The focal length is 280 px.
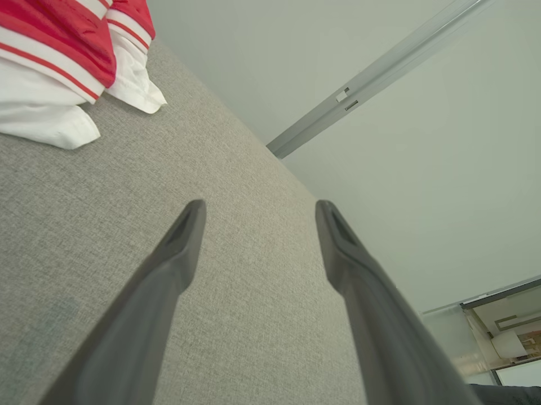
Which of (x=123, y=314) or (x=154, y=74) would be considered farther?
(x=154, y=74)

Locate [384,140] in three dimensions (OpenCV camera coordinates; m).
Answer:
(0.307, -0.168, 0.757)

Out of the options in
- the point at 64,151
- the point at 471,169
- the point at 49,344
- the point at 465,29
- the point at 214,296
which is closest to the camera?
the point at 49,344

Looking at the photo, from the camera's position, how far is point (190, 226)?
0.086 metres

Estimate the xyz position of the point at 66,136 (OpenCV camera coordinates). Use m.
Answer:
(-0.129, -0.042, 0.161)

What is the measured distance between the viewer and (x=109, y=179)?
0.184 m

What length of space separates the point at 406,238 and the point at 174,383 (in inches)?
38.01

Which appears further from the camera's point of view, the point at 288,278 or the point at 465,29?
the point at 465,29

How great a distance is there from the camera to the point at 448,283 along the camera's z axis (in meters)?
1.107

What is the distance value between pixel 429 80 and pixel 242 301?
693 millimetres

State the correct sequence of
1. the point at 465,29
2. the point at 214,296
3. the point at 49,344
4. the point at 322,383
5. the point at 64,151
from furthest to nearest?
1. the point at 465,29
2. the point at 322,383
3. the point at 214,296
4. the point at 64,151
5. the point at 49,344

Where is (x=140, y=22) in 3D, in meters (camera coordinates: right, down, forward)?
(-0.117, -0.163, 0.231)

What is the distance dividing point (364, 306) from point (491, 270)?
127.2cm

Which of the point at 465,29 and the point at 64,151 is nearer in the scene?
the point at 64,151

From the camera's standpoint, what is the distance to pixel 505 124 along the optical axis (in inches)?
27.98

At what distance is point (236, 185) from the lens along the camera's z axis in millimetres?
302

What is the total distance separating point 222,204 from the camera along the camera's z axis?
265 mm

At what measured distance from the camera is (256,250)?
0.891 feet

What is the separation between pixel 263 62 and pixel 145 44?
445 mm

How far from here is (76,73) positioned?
16.8 cm

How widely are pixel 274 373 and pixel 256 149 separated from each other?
280 millimetres

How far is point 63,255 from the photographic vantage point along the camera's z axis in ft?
0.468

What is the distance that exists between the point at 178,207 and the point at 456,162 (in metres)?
0.824
